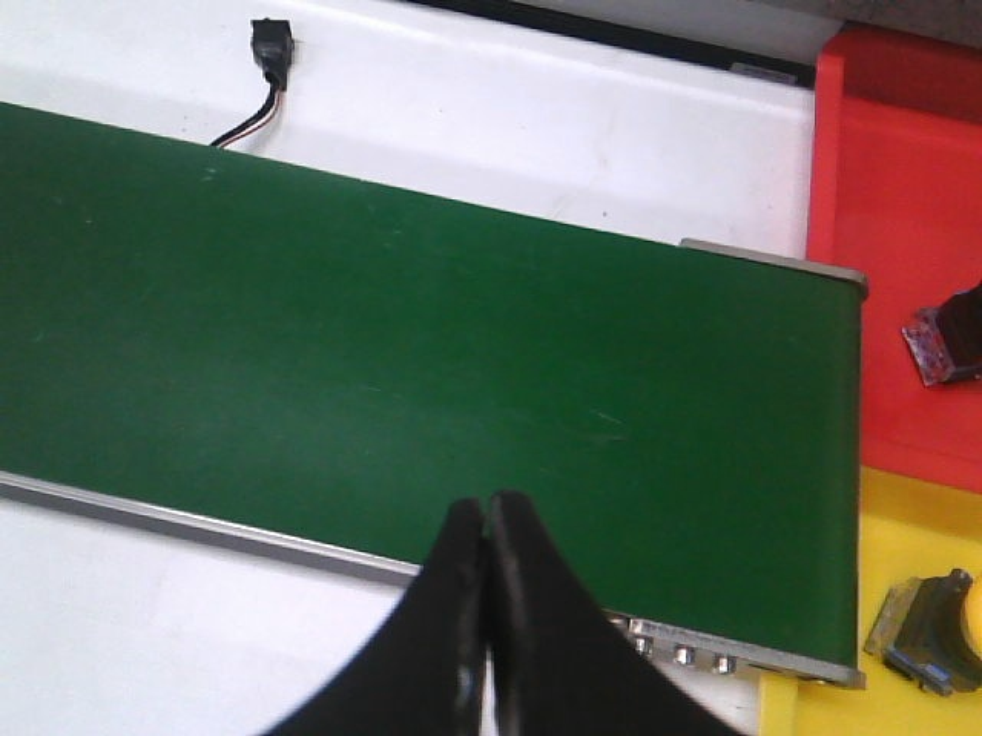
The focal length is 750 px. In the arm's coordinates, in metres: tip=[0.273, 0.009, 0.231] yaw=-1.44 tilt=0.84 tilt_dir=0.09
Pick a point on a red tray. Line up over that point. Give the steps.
Red tray: at (898, 98)
Spot straight below the gripper: (486, 660)
Offset right in the picture ≈ 0.238 m
Offset up in the picture ≈ 0.299 m
Picture right, in the arm's axes = (cos(yaw), sin(yaw)) = (cos(-1.44), sin(-1.44)) = (0.130, -0.991)
Picture up, in the arm's axes = (-sin(yaw), cos(yaw)) = (0.991, 0.130)
Move = offset right * picture right + offset up * picture up = 0.238 * (0.130, -0.991) + 0.299 * (0.991, 0.130) = (0.327, -0.197) m
New position = tip + move = (0.273, 0.009) + (0.327, -0.197) = (0.600, -0.188) m
Distance to move = sqrt(0.327^2 + (-0.197)^2) = 0.382 m
Lined up before moving (within 0.02 m)? 0.382 >= 0.02, so no
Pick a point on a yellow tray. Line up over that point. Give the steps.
Yellow tray: at (922, 528)
Spot straight below the gripper: (486, 660)
Offset right in the picture ≈ 0.194 m
Offset up in the picture ≈ 0.059 m
Picture right, in the arm's axes = (cos(yaw), sin(yaw)) = (cos(-1.44), sin(-1.44)) = (0.130, -0.991)
Picture up, in the arm's axes = (-sin(yaw), cos(yaw)) = (0.991, 0.130)
Move = offset right * picture right + offset up * picture up = 0.194 * (0.130, -0.991) + 0.059 * (0.991, 0.130) = (0.084, -0.185) m
New position = tip + move = (0.273, 0.009) + (0.084, -0.185) = (0.357, -0.176) m
Distance to move = sqrt(0.084^2 + (-0.185)^2) = 0.203 m
Lined up before moving (within 0.02 m)? 0.203 >= 0.02, so no
